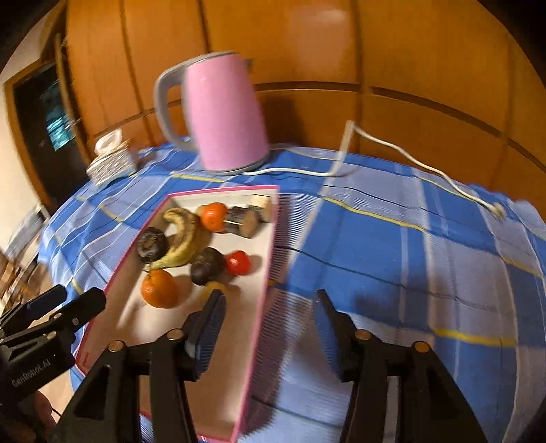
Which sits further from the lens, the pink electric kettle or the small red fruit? the pink electric kettle
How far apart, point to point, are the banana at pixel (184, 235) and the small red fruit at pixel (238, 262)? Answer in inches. about 3.3 in
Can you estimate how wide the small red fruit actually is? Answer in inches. about 1.0 in
